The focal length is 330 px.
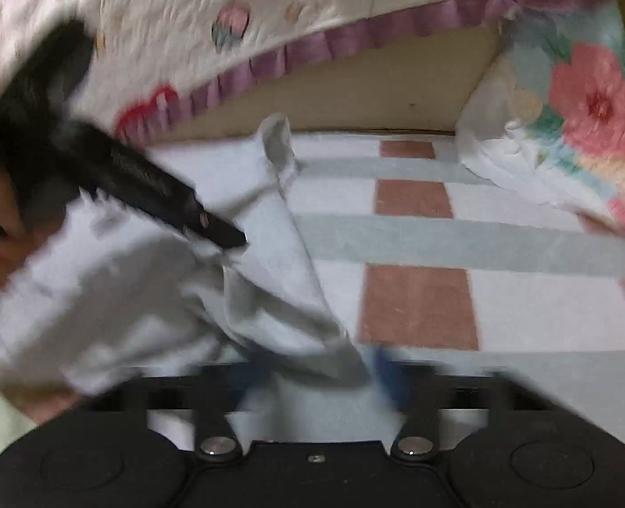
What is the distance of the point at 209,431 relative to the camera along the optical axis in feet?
0.19

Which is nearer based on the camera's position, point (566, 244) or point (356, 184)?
point (566, 244)

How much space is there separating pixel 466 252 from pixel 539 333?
0.08 metres

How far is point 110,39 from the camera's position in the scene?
1.405 feet

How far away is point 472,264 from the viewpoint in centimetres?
21.1

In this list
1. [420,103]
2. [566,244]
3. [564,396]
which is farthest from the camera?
[420,103]

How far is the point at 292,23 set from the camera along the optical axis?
37.5 cm

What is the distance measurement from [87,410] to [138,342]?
0.13 m

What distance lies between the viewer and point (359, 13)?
0.34 metres

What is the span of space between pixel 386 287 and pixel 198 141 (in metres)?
0.44

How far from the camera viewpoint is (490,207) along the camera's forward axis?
26.6cm

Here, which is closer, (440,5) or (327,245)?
(327,245)

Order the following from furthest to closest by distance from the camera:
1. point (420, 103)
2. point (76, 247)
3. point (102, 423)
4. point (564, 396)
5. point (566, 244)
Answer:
point (420, 103), point (76, 247), point (566, 244), point (564, 396), point (102, 423)

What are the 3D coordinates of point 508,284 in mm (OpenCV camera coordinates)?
(127, 18, 191)

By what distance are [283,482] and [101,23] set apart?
698 millimetres

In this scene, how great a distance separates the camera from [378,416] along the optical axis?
0.452ft

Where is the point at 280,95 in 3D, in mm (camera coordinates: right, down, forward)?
(-47, -230, 450)

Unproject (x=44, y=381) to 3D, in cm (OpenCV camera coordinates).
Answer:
(-17.4, 7.9, 15.4)

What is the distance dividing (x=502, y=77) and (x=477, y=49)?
0.05 meters

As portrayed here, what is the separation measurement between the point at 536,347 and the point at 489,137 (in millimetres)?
323

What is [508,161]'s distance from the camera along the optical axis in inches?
13.04

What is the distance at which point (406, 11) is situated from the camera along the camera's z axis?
324mm

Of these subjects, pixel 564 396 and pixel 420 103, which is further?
pixel 420 103
